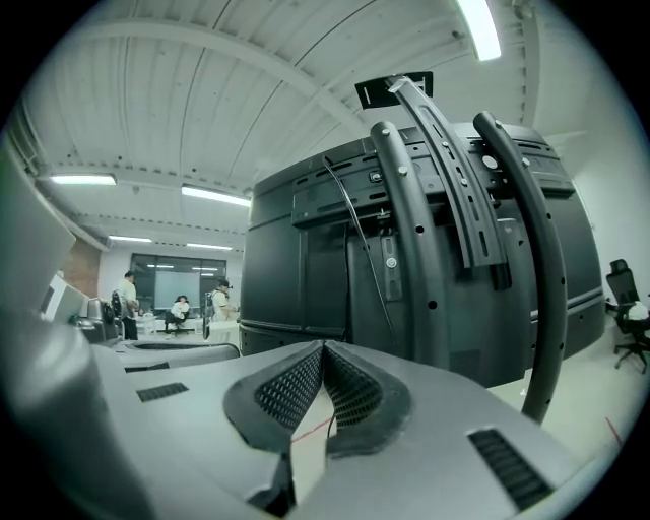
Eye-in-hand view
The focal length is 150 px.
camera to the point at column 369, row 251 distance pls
Approx. 28.7 cm.

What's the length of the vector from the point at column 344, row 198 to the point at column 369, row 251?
Approx. 10.9 cm.

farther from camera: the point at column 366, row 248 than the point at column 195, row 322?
No.

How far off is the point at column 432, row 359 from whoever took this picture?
Approx. 14.0 cm.

